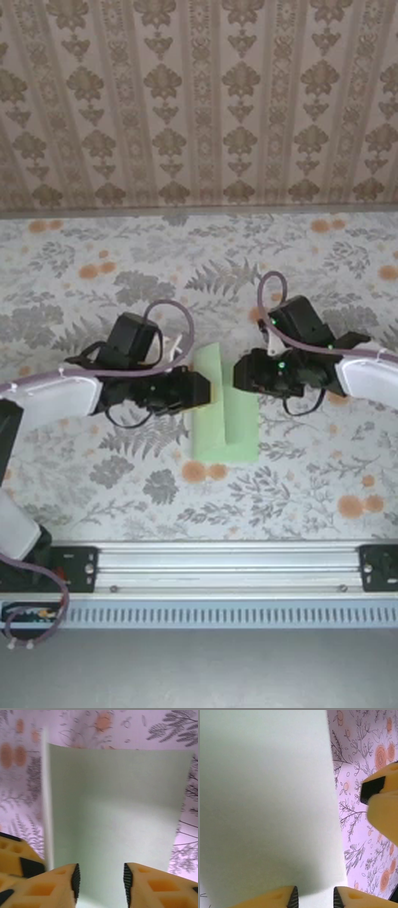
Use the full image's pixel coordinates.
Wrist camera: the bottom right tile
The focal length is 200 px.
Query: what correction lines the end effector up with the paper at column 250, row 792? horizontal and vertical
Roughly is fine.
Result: left: 0.03 m; up: 0.04 m
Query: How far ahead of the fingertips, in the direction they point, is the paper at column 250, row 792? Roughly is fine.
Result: 0.02 m
